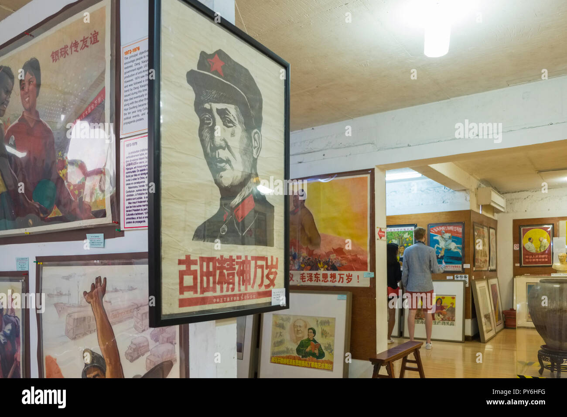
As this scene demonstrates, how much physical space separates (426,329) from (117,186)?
20.2ft

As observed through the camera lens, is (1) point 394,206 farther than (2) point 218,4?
Yes

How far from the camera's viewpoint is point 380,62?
383 centimetres

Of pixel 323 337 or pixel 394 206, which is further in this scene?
pixel 394 206

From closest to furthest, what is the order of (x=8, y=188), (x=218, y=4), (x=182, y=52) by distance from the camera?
(x=182, y=52)
(x=218, y=4)
(x=8, y=188)

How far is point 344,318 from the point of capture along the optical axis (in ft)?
16.1

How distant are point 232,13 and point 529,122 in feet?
10.9

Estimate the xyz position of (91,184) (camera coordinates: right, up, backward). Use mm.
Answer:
(-815, 101, -1886)

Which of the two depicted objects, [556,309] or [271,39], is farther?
[556,309]

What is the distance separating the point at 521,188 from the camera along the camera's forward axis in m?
9.89

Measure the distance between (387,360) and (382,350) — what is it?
1.08 meters

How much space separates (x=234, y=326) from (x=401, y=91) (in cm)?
340

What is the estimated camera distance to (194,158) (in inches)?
64.7

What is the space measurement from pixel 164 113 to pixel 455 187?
737 cm

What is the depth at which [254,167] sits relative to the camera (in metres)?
1.94

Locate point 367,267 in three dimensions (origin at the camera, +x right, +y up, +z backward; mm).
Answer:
(937, -658, -4977)

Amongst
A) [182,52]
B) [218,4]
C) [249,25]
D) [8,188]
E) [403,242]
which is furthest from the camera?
[403,242]

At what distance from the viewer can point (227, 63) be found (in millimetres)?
1842

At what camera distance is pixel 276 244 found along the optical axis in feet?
6.74

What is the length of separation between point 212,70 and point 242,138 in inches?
11.8

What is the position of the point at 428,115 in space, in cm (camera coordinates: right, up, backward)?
(155, 100, -477)

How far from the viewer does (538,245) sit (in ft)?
32.2

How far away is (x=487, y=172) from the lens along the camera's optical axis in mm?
8180
